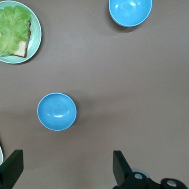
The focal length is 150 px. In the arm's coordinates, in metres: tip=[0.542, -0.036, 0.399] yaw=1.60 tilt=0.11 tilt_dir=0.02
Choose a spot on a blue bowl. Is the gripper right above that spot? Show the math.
Blue bowl: pixel (57, 111)
Where the gripper would land: (75, 91)
Gap right in the image ≈ -0.069 m
Gap up in the image ≈ -0.072 m
Image right, in the arm's axes = (cos(yaw), sin(yaw)) = (cos(1.60), sin(1.60)) = (-0.029, 1.000)
Image up, in the arm's axes = (-sin(yaw), cos(yaw)) = (-1.000, -0.029)
Move = gap right * image right + gap up * image up = -0.069 * (-0.029, 1.000) + (-0.072) * (-1.000, -0.029) = (0.074, -0.067) m
Target = tip + move = (0.542, -0.036) + (0.074, -0.067) = (0.616, -0.103) m
Length of the move = sqrt(0.074^2 + (-0.067)^2) = 0.100 m
Lined up (within 0.02 m)? 0.100 >= 0.02, so no
